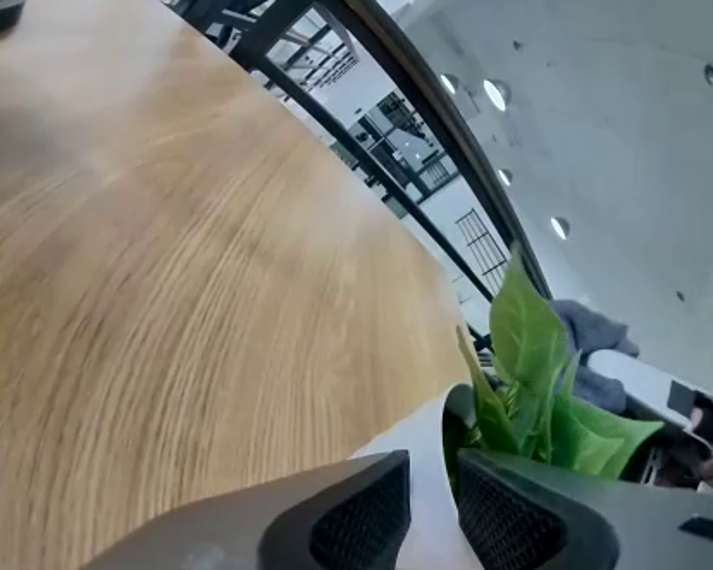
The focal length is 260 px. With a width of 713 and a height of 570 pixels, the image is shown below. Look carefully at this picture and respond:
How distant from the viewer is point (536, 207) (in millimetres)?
5728

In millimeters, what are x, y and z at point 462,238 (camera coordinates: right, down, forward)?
(3039, -1445, 7224)

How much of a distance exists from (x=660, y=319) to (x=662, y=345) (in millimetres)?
480

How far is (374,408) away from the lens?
0.21 m

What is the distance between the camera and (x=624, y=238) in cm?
331.1

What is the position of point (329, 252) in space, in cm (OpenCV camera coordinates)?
(-3.1, -3.8, 30.8)

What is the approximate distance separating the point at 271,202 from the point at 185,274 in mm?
142

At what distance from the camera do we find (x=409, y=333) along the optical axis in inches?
13.23

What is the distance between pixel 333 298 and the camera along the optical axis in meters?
0.26

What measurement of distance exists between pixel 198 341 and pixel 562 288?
678.1cm

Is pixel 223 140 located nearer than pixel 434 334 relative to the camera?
Yes

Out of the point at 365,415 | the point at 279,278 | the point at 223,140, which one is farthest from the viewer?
the point at 223,140

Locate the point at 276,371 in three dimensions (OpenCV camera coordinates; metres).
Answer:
(-0.054, 0.055, 0.167)

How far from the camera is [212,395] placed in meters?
0.13

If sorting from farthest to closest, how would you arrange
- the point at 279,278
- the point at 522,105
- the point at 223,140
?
the point at 522,105, the point at 223,140, the point at 279,278

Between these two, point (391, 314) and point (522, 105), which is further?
point (522, 105)

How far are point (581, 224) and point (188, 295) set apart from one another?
6.61m

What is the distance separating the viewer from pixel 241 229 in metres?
0.22

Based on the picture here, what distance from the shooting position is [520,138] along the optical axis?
496.7cm

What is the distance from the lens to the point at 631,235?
10.029ft

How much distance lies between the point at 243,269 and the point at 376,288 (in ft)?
0.59

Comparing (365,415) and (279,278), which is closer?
(365,415)

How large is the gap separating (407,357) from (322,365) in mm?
134
